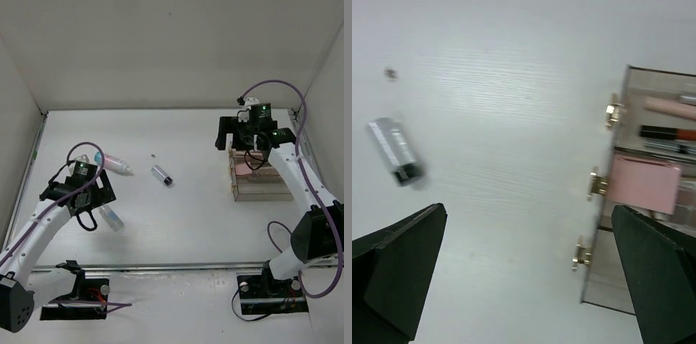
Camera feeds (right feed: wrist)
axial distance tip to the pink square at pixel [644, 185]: 10.1 cm
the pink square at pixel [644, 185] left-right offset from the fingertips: right 12.2 cm
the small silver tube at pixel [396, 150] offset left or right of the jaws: left 16.9 cm
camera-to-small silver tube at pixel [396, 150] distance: 35.9 cm
